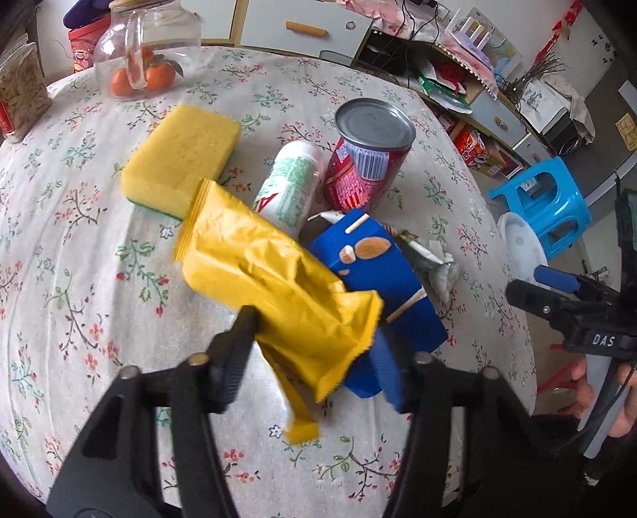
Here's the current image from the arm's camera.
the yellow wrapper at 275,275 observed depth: 0.11 metres
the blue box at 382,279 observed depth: 0.12 metres
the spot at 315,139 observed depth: 0.22 metres
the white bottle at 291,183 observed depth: 0.15 metres
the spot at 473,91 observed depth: 0.69 metres
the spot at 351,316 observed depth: 0.10 metres
